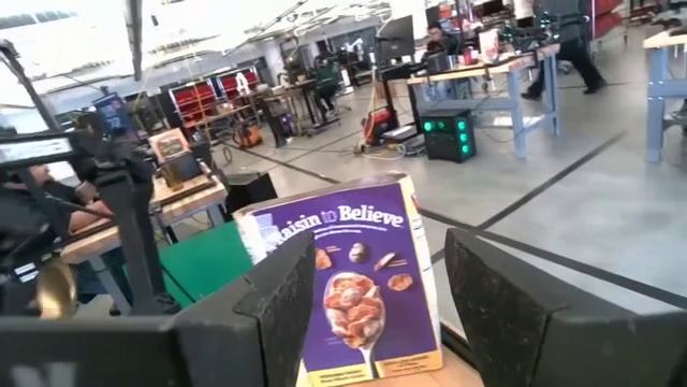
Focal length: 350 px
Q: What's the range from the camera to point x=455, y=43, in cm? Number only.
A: 351.0
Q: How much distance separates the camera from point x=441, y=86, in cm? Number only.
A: 383.2
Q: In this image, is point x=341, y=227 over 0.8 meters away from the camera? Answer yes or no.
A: no
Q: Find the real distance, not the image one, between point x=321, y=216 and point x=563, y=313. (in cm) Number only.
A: 37.5
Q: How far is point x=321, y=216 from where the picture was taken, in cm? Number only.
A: 42.8
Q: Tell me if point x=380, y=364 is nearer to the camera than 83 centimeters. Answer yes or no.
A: yes
